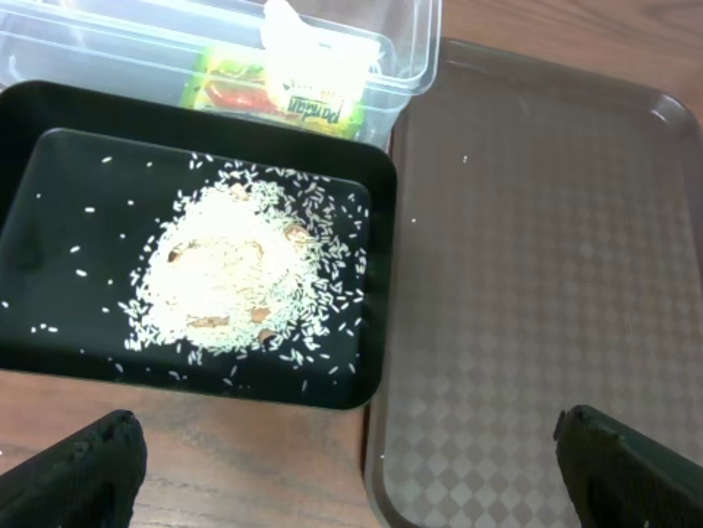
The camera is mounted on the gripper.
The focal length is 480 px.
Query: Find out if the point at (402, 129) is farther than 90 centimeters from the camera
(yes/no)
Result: no
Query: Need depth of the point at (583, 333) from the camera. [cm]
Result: 37.3 centimeters
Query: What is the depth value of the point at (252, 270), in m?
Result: 0.334 meters
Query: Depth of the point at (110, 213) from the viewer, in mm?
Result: 331 millimeters
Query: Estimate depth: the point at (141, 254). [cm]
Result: 32.5 centimeters
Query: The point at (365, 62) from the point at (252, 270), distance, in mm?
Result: 197 millimeters
